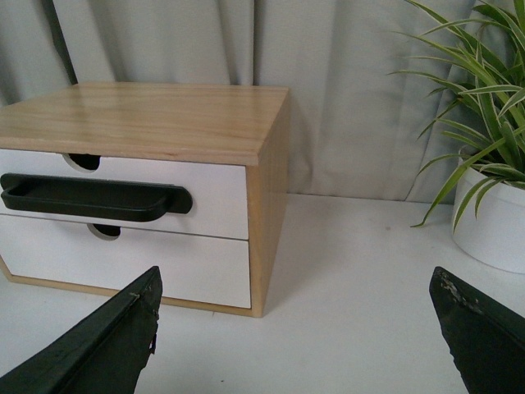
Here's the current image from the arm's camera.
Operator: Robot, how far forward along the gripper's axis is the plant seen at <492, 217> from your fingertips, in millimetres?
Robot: 281
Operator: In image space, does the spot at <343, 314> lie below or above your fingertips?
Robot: below
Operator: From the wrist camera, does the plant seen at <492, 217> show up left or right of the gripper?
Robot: right
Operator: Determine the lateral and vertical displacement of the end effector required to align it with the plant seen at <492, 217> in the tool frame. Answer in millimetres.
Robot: right 291, down 161
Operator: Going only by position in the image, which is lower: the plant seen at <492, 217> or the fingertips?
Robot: the fingertips
